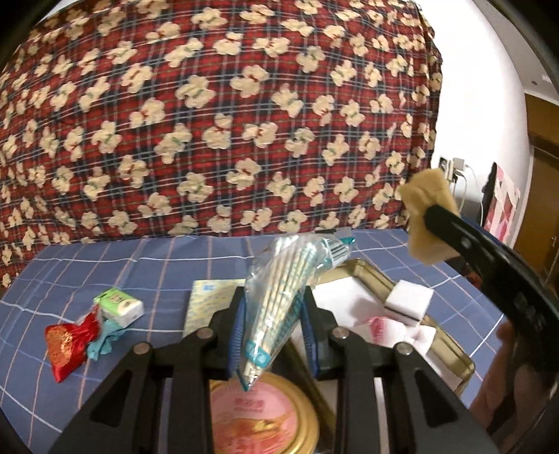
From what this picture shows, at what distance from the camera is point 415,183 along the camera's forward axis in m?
0.12

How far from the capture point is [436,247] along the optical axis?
0.11 meters

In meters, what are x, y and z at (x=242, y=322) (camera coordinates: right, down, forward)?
(-0.015, 0.041, 0.098)

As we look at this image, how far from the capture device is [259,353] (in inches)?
3.60

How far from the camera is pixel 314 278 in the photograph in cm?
12.5

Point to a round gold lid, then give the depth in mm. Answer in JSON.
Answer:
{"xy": [259, 416], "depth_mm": 126}

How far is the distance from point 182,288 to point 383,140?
1.983ft

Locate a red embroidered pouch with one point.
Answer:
(66, 344)

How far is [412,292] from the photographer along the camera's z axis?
243mm

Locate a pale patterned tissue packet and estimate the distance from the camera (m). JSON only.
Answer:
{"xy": [206, 304], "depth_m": 0.235}

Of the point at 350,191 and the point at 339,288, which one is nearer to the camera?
the point at 339,288

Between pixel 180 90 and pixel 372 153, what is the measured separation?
1.640 feet

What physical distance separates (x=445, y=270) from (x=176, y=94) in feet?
2.47

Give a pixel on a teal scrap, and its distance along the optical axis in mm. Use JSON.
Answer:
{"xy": [105, 341], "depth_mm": 188}

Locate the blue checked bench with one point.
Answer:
(70, 276)

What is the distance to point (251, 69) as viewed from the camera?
331mm

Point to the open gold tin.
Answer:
(451, 356)

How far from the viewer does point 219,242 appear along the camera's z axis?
47.8 centimetres

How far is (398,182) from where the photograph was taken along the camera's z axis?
58.6cm

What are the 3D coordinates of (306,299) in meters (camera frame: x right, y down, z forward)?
(0.017, 0.031, 0.106)

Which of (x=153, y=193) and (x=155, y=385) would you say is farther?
(x=153, y=193)

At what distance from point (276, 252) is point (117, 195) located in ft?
1.44

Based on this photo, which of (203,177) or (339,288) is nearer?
(339,288)
